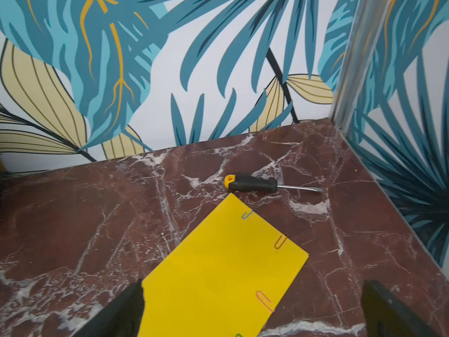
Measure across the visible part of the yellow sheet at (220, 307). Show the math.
Physical size ~ 15.0 cm
Opposite edges: (162, 261), (256, 336)
Size in pixels = sqrt((256 - 162)**2 + (336 - 261)**2) = 120 px
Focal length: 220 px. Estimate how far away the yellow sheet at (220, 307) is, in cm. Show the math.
Depth = focal length * physical size / size in pixels = 220 * 15.0 / 120 = 27.5 cm
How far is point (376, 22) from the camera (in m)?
0.376
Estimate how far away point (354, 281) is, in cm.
28.9
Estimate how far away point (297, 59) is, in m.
0.420
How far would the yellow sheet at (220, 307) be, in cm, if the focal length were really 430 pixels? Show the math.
Depth = focal length * physical size / size in pixels = 430 * 15.0 / 120 = 53.8 cm
